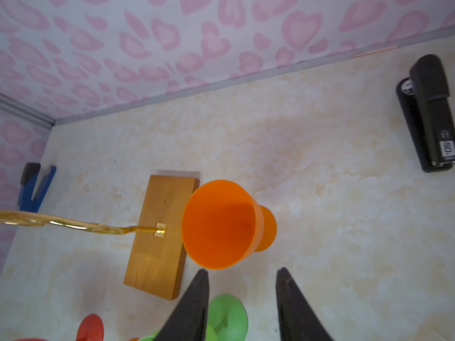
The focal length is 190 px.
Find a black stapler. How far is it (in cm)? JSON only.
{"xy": [423, 90], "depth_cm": 26.6}
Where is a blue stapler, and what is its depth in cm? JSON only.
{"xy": [29, 204], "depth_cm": 55.7}
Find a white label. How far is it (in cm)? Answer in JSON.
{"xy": [446, 145], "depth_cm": 25.3}
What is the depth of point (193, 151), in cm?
43.8
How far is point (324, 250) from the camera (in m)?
0.30
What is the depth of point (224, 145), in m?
0.41
